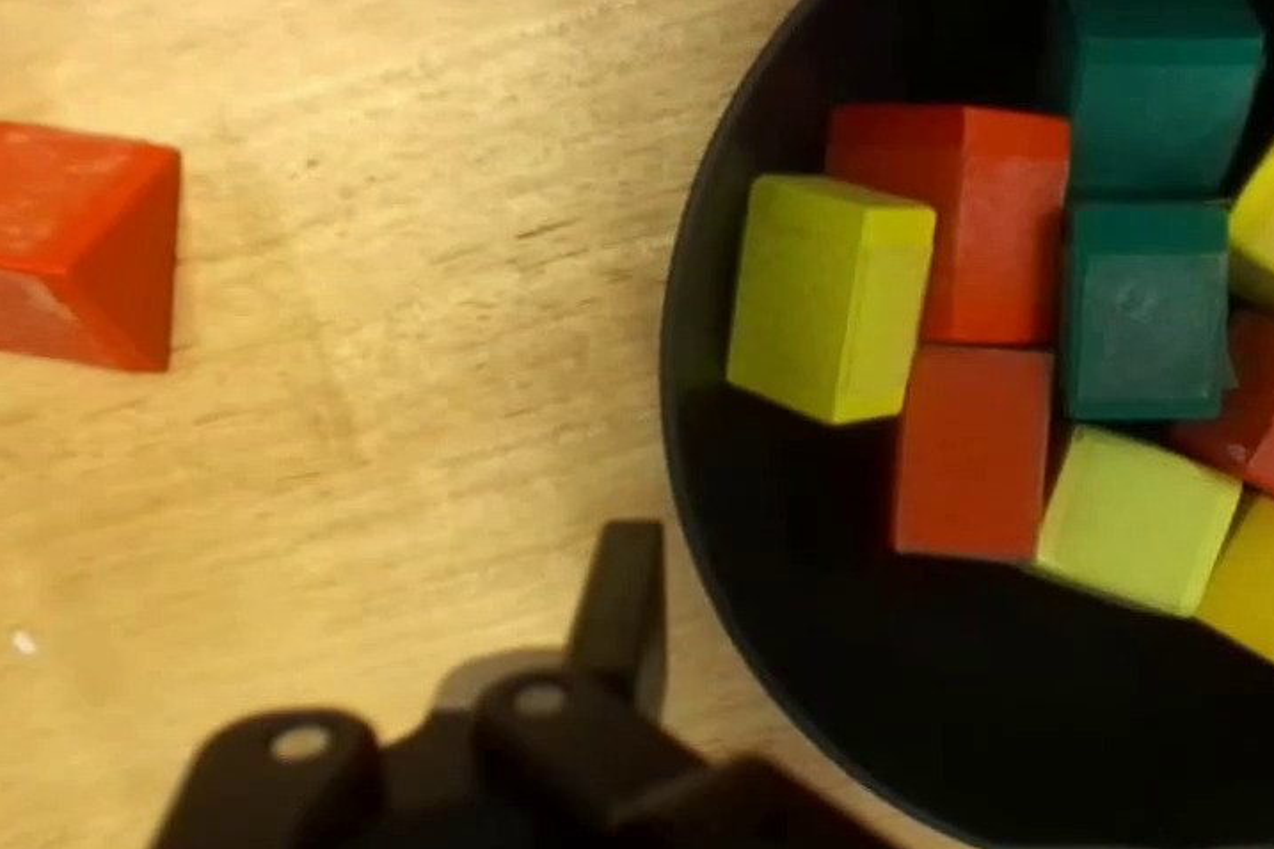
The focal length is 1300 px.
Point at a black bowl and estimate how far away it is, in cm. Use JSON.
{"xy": [1045, 716], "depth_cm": 26.2}
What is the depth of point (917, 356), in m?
0.230
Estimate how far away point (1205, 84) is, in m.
0.226
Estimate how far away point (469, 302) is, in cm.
26.8
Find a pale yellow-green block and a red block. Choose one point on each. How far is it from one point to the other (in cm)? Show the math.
Pale yellow-green block: pixel (832, 233), depth ≈ 21.4 cm
Red block: pixel (958, 157), depth ≈ 21.9 cm
Offset in the image plane ≈ 2.5 cm
Depth offset = 21.9 - 21.4 = 0.5 cm
Total distance = √(offset in the image plane² + depth offset²) = √(2.5² + 0.5²) = 2.5 cm
